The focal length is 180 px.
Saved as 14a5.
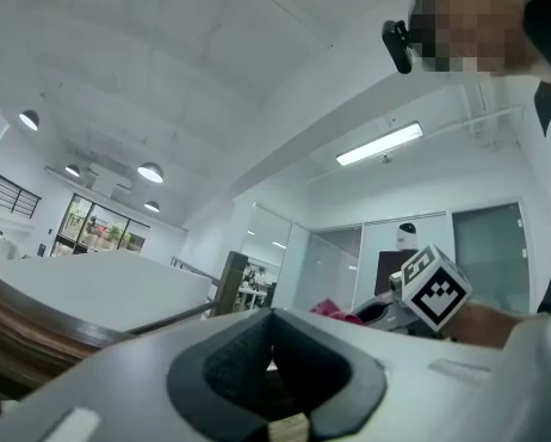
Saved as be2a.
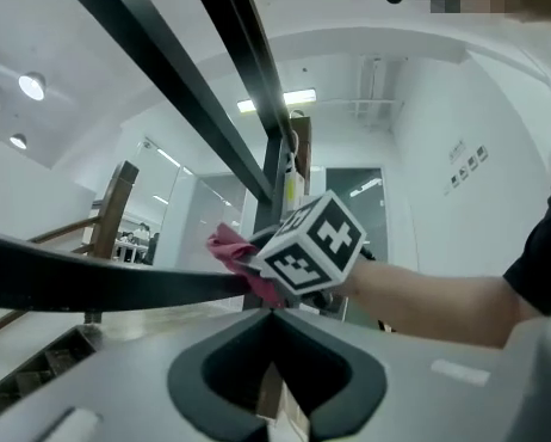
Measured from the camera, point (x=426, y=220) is 5 feet away.
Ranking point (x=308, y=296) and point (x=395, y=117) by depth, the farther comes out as point (x=395, y=117).
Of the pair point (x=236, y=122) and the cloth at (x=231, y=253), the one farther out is point (x=236, y=122).
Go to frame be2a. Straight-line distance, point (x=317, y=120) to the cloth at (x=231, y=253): 11 feet.
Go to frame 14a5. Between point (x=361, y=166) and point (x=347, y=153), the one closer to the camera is point (x=347, y=153).
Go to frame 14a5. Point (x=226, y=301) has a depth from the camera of 4 feet.
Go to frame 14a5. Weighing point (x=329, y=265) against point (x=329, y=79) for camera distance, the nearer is point (x=329, y=79).
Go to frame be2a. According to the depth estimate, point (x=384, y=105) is 7 feet from the camera.
